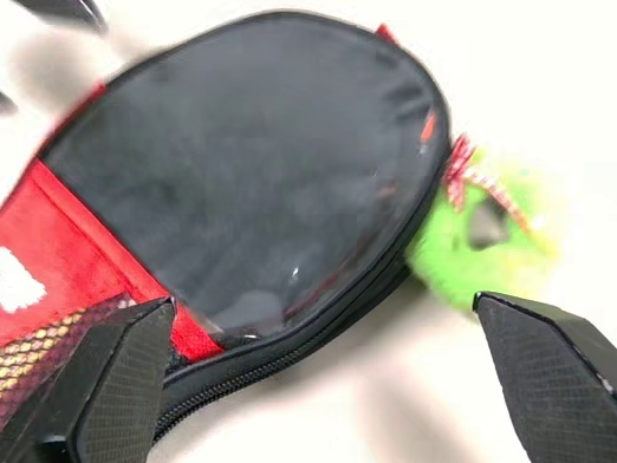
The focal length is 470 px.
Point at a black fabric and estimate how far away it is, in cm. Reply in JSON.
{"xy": [253, 161], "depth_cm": 20.0}
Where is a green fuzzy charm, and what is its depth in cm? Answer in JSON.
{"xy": [466, 258], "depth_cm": 15.4}
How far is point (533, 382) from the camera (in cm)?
8.2
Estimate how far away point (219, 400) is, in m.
0.171
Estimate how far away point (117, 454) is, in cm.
7.0
